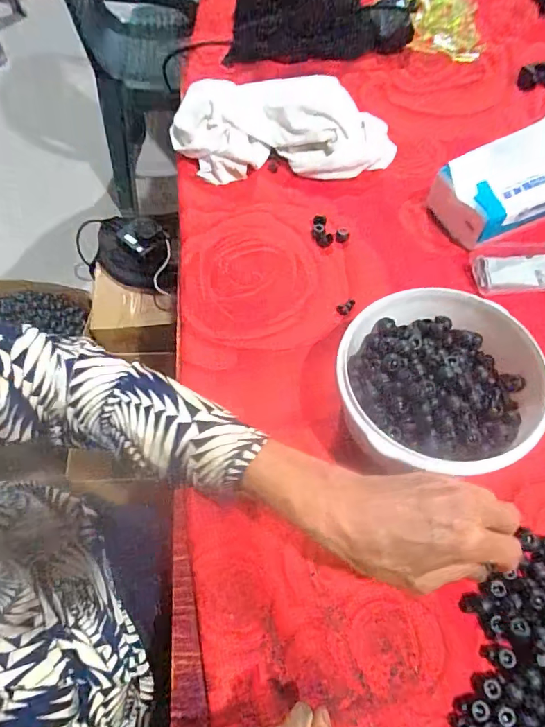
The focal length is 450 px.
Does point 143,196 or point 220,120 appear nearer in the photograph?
point 220,120

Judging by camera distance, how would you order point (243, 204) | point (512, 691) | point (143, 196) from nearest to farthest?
point (512, 691), point (243, 204), point (143, 196)

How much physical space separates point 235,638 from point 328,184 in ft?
1.608

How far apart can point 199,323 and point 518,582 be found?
35.9cm

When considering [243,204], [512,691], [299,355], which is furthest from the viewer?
[243,204]

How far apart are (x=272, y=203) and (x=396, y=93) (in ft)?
0.893

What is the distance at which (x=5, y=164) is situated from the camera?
1511 mm

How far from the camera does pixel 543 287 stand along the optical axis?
468mm

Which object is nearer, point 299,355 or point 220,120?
point 299,355

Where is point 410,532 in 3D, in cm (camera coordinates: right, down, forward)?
(8.2, 10.1, 25.8)

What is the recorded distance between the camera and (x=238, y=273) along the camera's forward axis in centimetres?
49.6

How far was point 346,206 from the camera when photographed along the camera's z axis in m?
0.538

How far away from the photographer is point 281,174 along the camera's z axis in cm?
57.9

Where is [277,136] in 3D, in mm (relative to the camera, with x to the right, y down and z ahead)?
(7, -270, 569)

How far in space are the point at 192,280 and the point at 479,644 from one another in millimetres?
419

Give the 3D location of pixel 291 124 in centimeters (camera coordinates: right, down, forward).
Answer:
(2.4, -27.8, 55.7)

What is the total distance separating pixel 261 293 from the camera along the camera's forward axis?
483mm

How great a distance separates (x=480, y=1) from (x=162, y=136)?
755 mm

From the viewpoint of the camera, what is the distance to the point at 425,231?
1.732ft

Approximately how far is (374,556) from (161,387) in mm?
184

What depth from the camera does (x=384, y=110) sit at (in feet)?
2.045

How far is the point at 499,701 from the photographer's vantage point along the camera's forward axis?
11.04 inches
